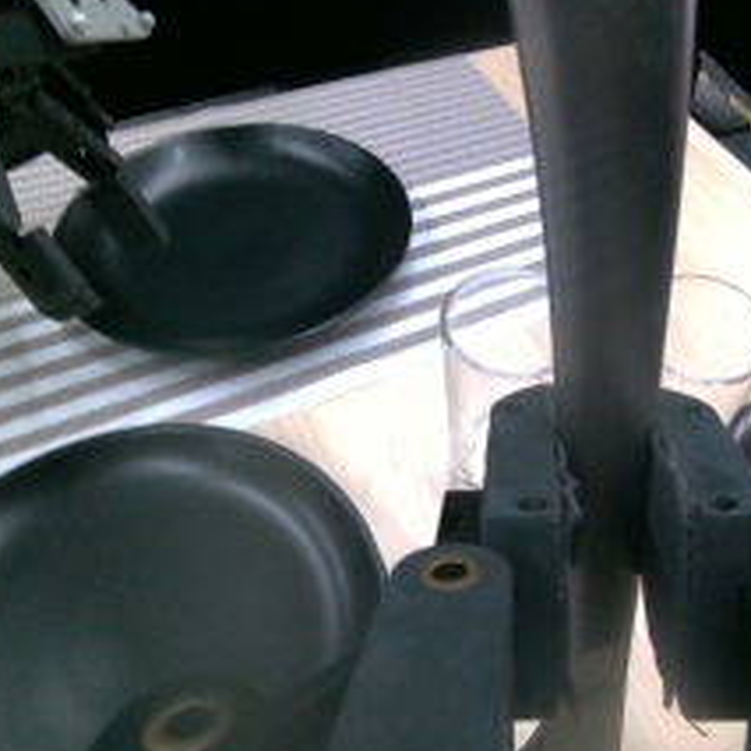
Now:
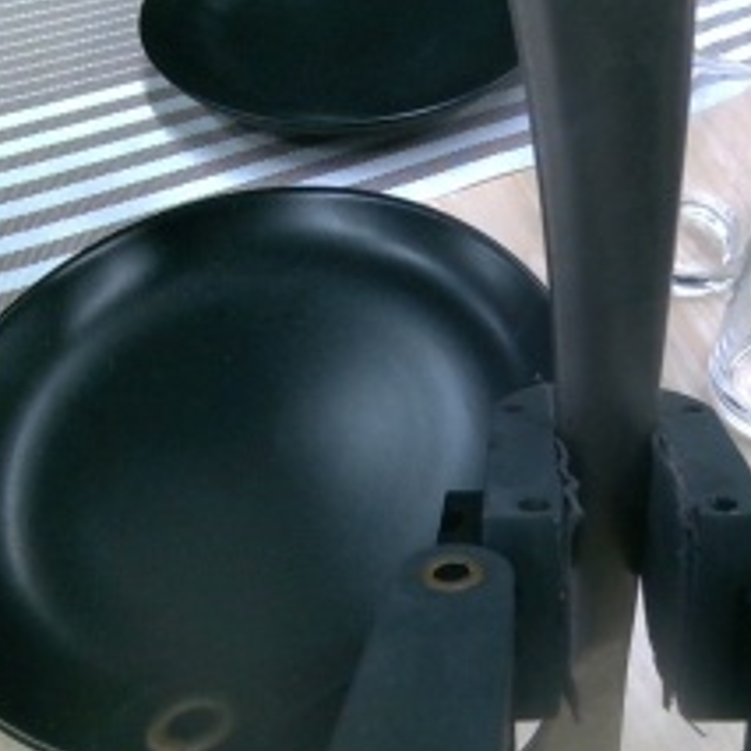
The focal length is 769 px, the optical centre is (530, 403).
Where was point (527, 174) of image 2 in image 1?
[379, 387]
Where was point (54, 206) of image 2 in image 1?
out of view
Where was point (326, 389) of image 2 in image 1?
[181, 607]
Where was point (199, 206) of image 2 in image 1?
[81, 445]
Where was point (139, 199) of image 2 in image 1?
[40, 413]
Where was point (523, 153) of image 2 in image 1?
[378, 366]
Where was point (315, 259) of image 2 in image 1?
[181, 486]
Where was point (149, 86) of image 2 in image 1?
hidden
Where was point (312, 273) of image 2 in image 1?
[177, 498]
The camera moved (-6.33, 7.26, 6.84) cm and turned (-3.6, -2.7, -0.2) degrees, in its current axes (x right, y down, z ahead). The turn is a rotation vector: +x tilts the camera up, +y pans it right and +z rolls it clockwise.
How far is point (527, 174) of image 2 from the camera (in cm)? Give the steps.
In image 1: (379, 387)
Lens distortion: small
Without the rotation = (379, 387) rotated by (3.6, 2.7, 0.2) degrees = (416, 338)
Parallax in y = 338 − 174 = 164 px
Pixels from centre = 338 − 403 = -65 px
Depth = (focal length × move down − pixels from centre × move ahead) / parallax = (769 × 7.26 − (-65) × 6.84) / 164 = (5582.94 − (-444.6)) / 164 = 6027.54 / 164 = 36.8 cm
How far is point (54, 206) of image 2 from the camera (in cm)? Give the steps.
In image 1: out of view, so can't triangulate
Depth ≈ 34.6 cm
